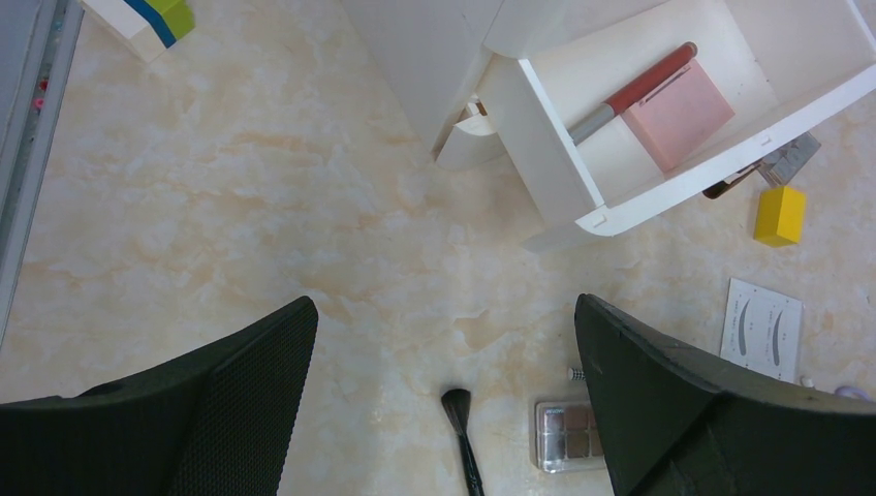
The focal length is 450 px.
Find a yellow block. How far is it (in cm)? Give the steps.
Position in the image: (783, 200)
Endpoints: (776, 246), (785, 186)
Size in the image = √((785 − 776)² + (246 − 186)²) = 61 px
Actual size ≈ 5.6 cm
Distance = focal length × actual size / size in the image = 450 × 5.6 / 61 = 41.3 cm
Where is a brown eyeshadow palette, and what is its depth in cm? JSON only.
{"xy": [567, 434], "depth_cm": 35.4}
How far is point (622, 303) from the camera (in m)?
0.386
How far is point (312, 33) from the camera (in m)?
0.369
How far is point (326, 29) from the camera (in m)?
0.372
